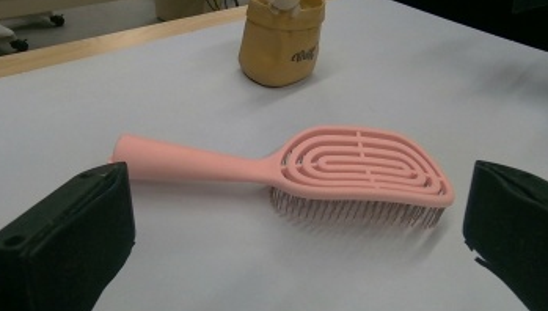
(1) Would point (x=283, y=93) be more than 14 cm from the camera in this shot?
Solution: yes
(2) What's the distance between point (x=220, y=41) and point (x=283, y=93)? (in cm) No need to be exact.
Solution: approx. 14 cm
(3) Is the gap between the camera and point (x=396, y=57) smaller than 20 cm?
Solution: no
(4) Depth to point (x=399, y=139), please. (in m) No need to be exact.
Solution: approx. 0.25 m
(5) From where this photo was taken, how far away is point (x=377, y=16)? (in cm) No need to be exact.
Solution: approx. 56 cm
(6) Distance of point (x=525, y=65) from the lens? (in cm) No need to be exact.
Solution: approx. 46 cm
